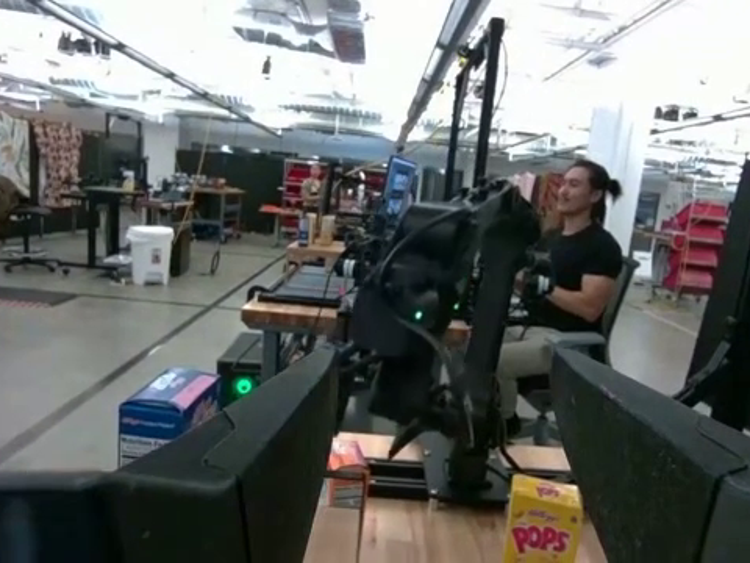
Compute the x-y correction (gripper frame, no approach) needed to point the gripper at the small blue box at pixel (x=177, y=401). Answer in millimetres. Left 163mm and down 132mm
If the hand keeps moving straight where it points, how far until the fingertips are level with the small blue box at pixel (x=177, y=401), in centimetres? 19.4cm
